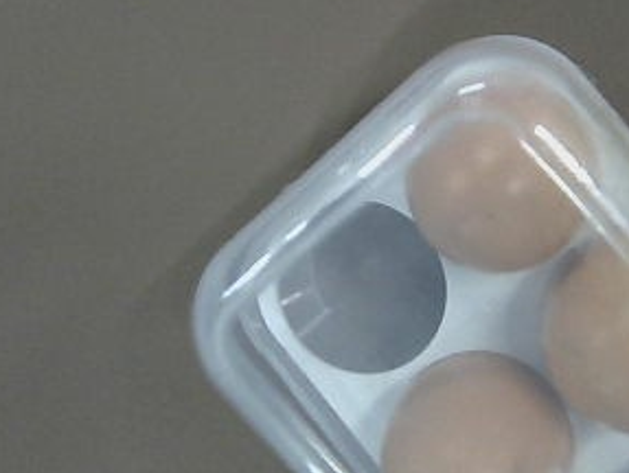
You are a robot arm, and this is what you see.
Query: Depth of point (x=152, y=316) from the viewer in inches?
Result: The range from the camera to point (x=152, y=316) is 11.9 inches.
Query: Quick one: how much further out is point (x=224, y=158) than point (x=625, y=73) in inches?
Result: The depth gap between point (x=625, y=73) and the farther point (x=224, y=158) is 1.8 inches.
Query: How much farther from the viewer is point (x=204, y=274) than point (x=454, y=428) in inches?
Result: In this image, point (x=204, y=274) is behind point (x=454, y=428) by roughly 2.9 inches.
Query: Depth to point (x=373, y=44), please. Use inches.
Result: The distance between the lens and point (x=373, y=44) is 10.4 inches.
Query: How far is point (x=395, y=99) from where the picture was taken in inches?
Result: By my estimate, point (x=395, y=99) is 9.4 inches from the camera.
